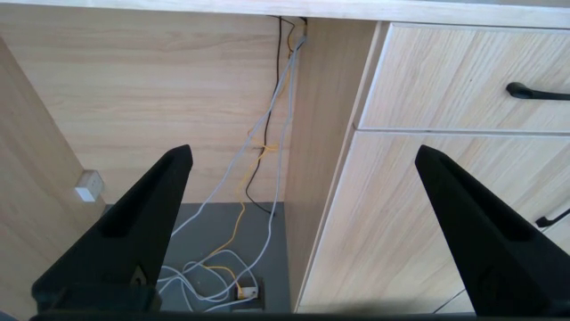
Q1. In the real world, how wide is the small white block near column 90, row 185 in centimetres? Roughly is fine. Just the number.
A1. 8

